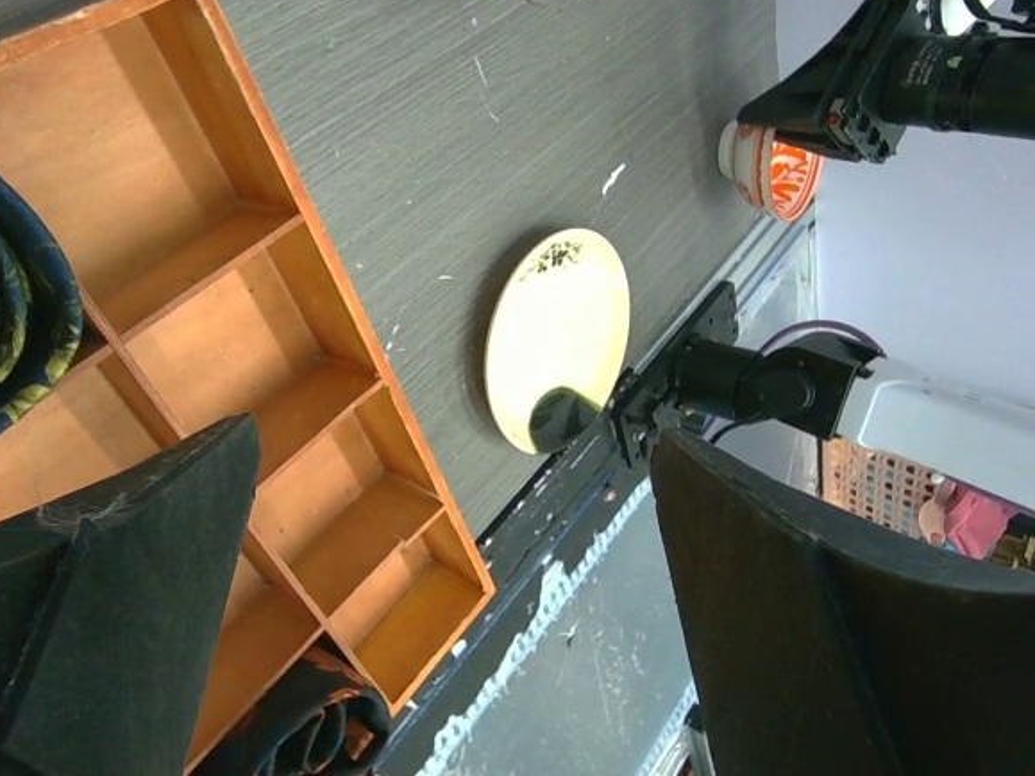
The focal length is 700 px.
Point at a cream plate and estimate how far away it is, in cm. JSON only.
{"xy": [560, 324], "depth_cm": 47.7}
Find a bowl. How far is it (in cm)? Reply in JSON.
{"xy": [774, 176], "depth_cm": 57.3}
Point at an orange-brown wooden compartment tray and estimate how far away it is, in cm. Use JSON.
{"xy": [118, 113], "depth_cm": 25.4}
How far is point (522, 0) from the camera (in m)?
0.393
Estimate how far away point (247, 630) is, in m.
0.329
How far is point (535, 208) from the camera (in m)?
0.440
